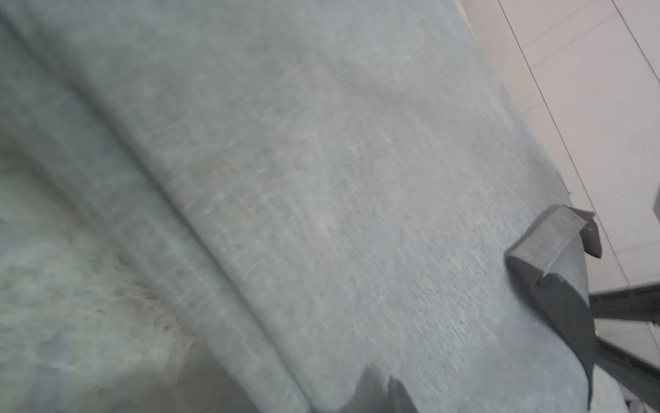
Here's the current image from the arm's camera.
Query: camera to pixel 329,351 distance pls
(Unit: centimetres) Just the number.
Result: 8.5
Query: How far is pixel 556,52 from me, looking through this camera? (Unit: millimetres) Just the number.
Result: 496
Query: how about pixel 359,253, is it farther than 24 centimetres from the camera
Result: no
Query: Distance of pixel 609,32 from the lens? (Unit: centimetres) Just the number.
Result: 44.9
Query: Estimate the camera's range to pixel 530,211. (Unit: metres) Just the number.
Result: 0.194
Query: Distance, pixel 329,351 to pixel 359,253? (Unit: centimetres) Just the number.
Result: 2.7
